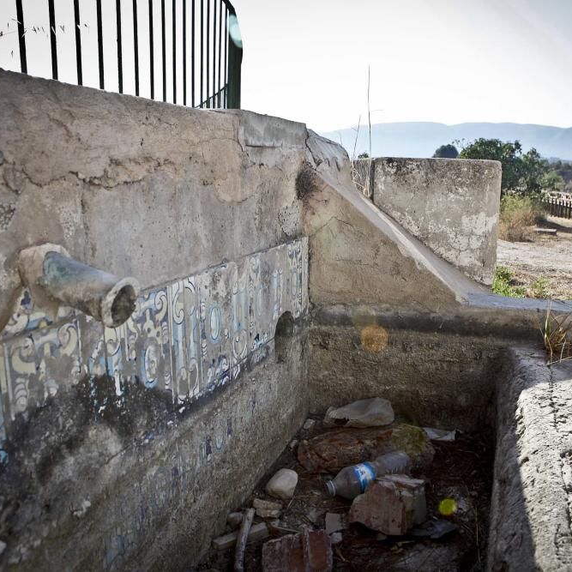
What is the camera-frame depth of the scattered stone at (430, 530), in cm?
301.4
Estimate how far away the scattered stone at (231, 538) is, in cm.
293.0
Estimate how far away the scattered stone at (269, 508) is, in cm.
318.6
